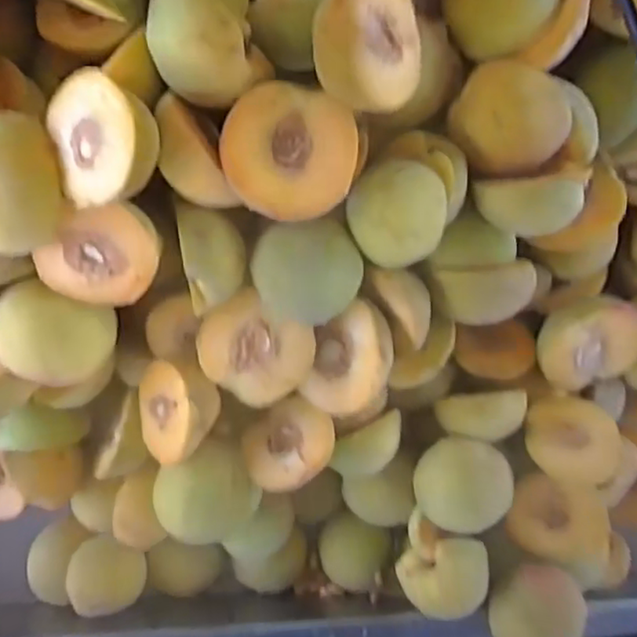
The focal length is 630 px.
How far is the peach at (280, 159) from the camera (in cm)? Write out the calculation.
Edge pixels: (286, 81), (286, 221)
Actual span ~ 6.7 cm
Apparent span = 221 - 81 = 140 px
Depth = focal length * actual span / apparent span = 630 * 6.7 / 140 = 30.1 cm
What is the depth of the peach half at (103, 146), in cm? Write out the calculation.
Edge pixels: (95, 67), (95, 206)
Actual span ~ 6.3 cm
Apparent span = 206 - 67 = 139 px
Depth = focal length * actual span / apparent span = 630 * 6.3 / 139 = 28.6 cm
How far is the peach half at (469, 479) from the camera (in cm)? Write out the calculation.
Edge pixels: (413, 485), (513, 485)
Actual span ~ 6.1 cm
Apparent span = 513 - 413 = 100 px
Depth = focal length * actual span / apparent span = 630 * 6.1 / 100 = 38.4 cm
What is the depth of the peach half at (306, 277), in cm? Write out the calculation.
Edge pixels: (250, 266), (364, 267)
Actual span ~ 6.0 cm
Apparent span = sqrt((364 - 250)**2 + (267 - 266)**2) = 114 px
Depth = focal length * actual span / apparent span = 630 * 6.0 / 114 = 33.2 cm
